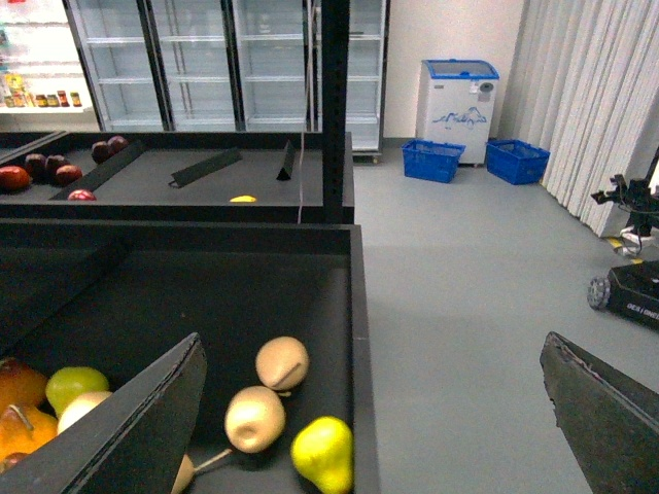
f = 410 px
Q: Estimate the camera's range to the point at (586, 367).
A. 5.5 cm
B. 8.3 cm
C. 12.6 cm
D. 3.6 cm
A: B
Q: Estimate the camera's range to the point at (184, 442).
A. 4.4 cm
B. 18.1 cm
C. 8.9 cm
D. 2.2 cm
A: C
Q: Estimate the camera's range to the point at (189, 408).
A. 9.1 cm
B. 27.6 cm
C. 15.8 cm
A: A
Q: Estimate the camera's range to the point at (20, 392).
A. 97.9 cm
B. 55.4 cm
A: B
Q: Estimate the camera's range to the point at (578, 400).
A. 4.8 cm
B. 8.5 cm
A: B
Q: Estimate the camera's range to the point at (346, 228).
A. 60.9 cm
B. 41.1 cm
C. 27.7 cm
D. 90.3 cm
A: D
